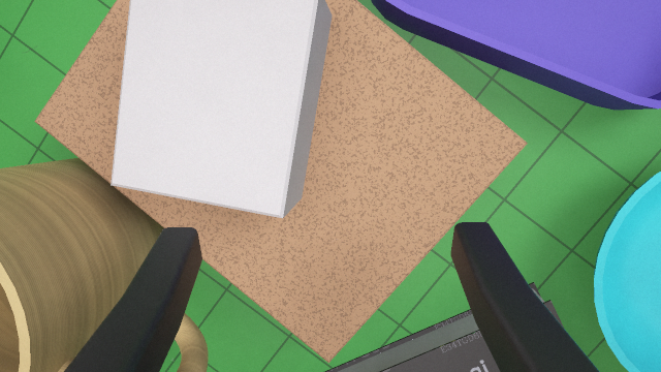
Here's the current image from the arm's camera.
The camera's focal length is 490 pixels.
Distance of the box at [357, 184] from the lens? 6.7 inches
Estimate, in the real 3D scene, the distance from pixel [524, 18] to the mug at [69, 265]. 7.2 inches
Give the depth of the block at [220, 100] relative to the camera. 5.3 inches
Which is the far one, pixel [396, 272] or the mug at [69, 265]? pixel [396, 272]
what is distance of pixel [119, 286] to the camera 6.7 inches
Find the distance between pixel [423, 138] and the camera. 6.6 inches
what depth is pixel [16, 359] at 7.5 inches
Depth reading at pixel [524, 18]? 7.5 inches
